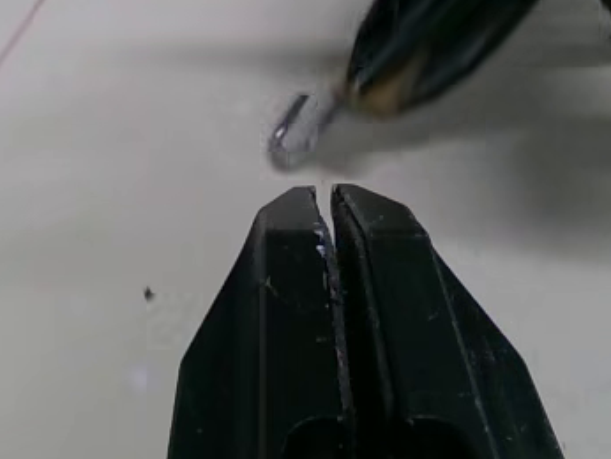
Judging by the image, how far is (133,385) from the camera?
0.17 metres

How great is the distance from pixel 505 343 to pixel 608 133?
0.15m

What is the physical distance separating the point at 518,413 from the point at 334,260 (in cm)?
2.5

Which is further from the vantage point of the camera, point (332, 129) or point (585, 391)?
point (332, 129)

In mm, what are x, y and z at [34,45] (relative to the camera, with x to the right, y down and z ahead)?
(-99, -67, 242)

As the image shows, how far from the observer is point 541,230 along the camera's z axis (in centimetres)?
18.2

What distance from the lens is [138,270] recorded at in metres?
0.19

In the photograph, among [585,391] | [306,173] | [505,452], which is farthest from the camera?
[306,173]

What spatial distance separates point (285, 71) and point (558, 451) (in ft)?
0.57

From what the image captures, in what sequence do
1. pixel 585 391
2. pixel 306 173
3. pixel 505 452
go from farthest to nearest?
1. pixel 306 173
2. pixel 585 391
3. pixel 505 452

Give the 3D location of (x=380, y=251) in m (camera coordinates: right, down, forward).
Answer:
(0.008, 0.002, 0.076)

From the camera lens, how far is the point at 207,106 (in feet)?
0.70

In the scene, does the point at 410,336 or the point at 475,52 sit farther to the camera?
the point at 475,52

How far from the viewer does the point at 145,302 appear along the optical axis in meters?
0.18

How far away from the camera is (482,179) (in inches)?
7.49

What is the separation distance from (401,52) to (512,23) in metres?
0.03

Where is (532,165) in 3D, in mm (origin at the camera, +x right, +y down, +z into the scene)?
(61, -18, 192)

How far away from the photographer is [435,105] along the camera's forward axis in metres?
0.20

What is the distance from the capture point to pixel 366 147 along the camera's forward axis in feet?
0.65

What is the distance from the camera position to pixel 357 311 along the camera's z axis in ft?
0.24

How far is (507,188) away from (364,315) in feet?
0.42

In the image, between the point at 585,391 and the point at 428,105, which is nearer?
the point at 585,391
